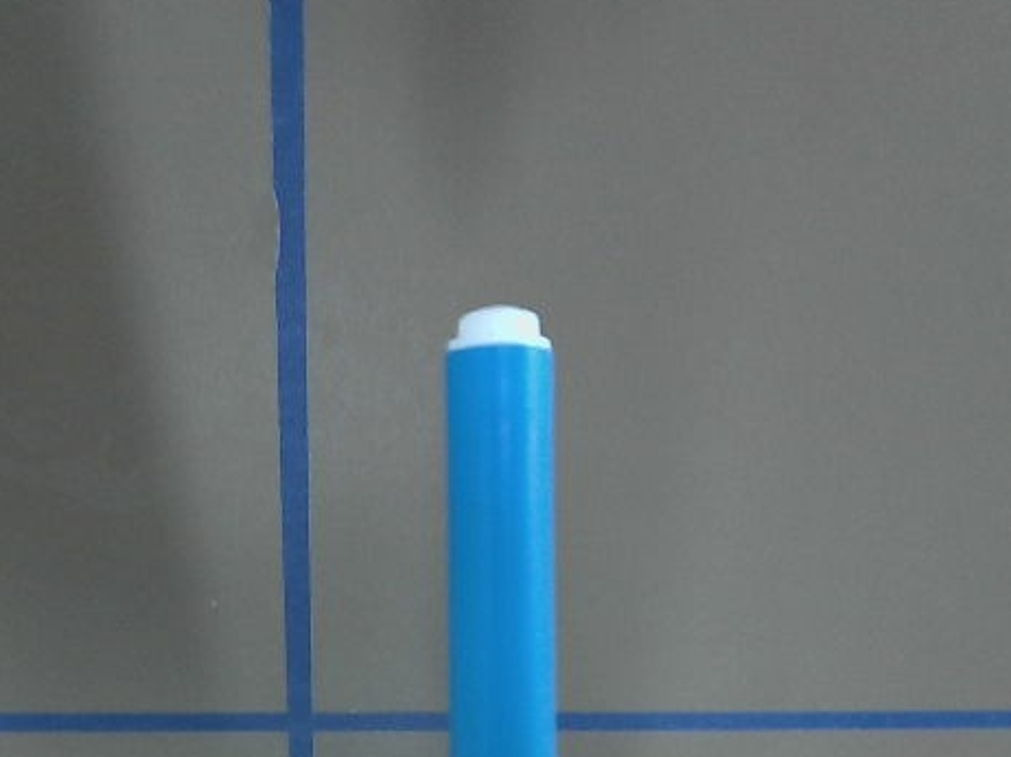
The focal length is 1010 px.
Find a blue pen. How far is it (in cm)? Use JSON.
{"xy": [497, 353], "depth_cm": 12.2}
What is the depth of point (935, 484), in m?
0.372
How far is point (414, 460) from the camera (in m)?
0.361
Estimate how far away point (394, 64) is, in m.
0.301
